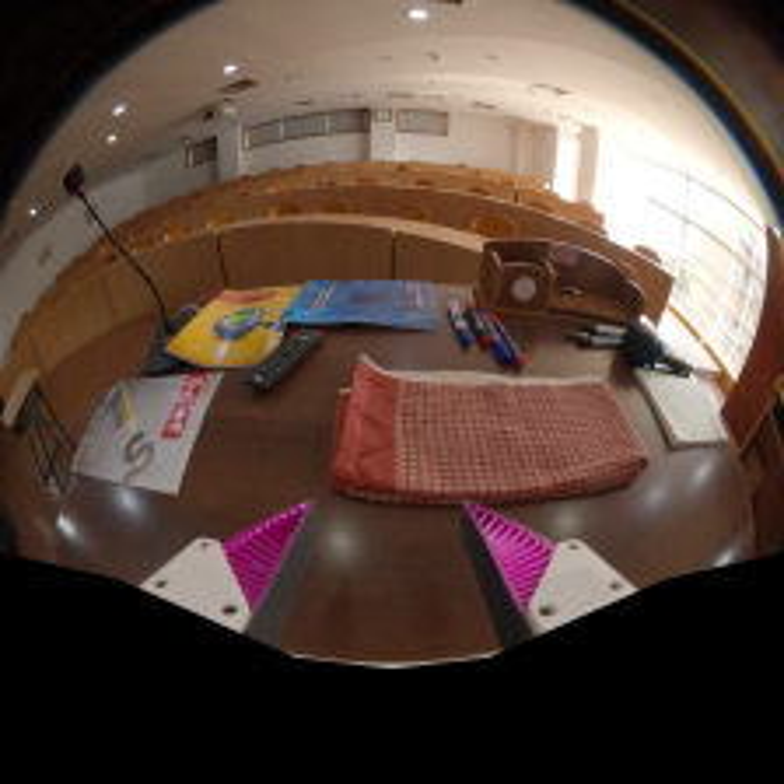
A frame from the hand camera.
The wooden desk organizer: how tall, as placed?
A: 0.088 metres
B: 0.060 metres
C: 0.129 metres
C: 0.129 metres
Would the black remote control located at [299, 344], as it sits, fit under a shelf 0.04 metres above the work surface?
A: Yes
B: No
A: Yes
